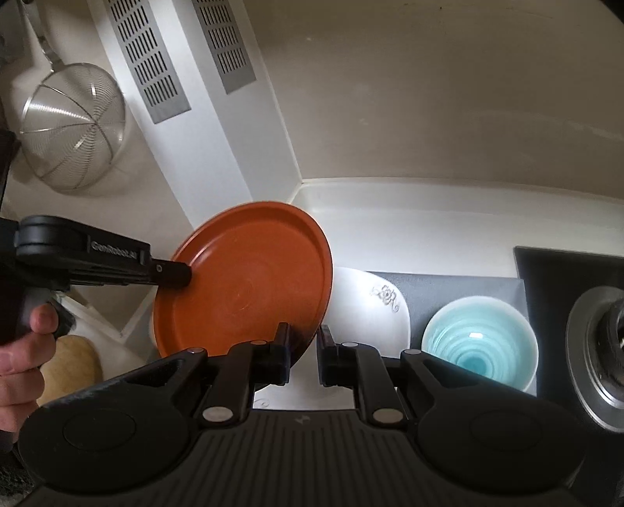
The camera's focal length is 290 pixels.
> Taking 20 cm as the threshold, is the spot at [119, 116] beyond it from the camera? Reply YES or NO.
YES
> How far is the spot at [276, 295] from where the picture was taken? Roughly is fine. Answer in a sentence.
Its depth is about 18 cm.
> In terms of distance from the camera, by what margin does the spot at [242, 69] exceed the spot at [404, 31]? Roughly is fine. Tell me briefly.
Roughly 6 cm.
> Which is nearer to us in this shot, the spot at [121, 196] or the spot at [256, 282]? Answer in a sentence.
That would be the spot at [256, 282].
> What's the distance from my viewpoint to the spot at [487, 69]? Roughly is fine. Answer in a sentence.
That's 27 cm.
